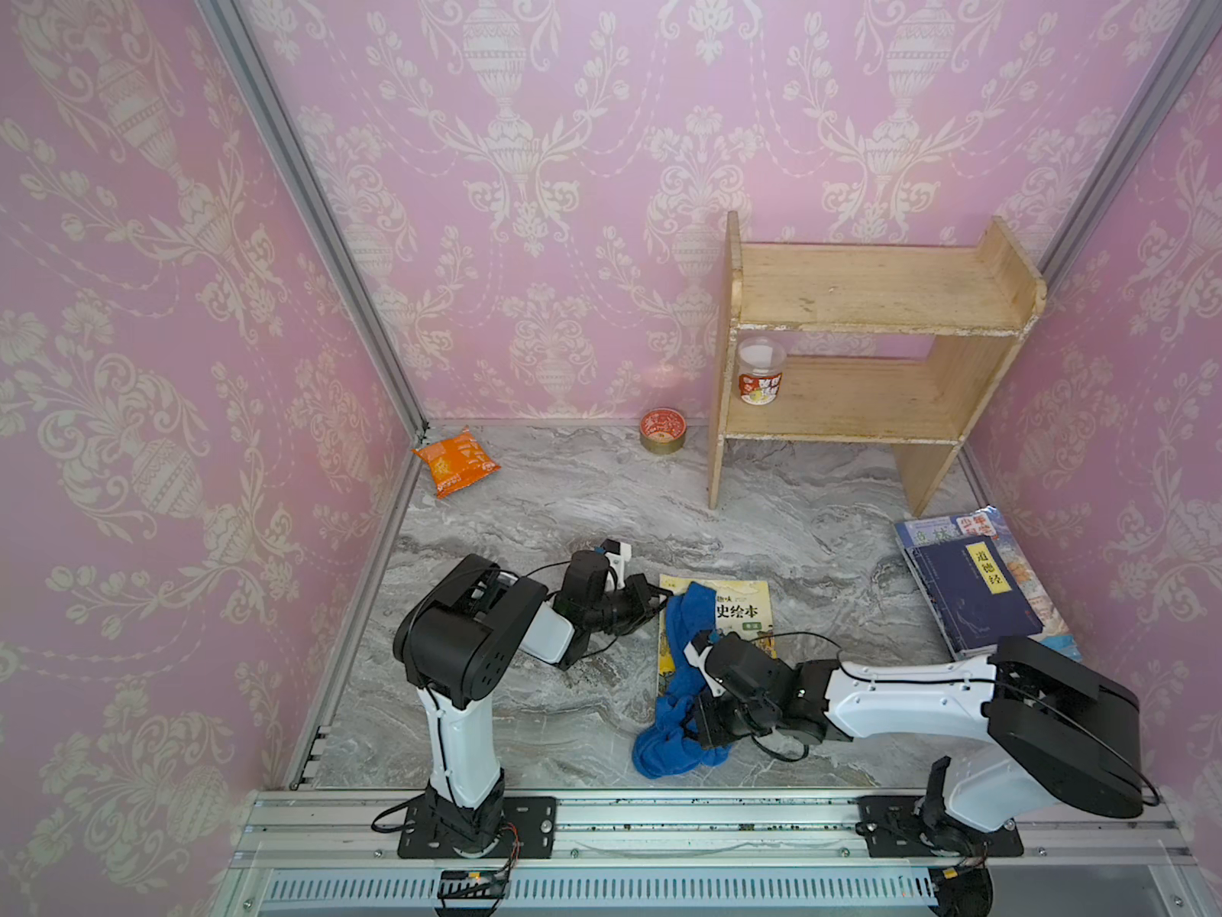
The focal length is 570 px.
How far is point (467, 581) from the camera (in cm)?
56.3
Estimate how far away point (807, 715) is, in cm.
61.4
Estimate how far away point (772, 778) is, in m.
0.783
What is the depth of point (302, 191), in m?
0.866
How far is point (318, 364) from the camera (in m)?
0.935
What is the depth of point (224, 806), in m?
0.723
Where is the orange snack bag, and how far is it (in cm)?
(456, 462), 111.5 cm
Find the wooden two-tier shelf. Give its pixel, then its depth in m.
(993, 291), 0.810 m
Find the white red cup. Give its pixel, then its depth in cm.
(761, 359), 94.9 cm
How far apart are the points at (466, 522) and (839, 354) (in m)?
0.802
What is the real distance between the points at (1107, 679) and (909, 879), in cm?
41.7
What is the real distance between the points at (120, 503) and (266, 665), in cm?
31.9
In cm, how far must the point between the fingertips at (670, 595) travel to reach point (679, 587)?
2.0
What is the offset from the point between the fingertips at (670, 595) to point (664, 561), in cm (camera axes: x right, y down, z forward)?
-1.0, -5.0, 5.4
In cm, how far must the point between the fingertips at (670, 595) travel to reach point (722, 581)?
9.5
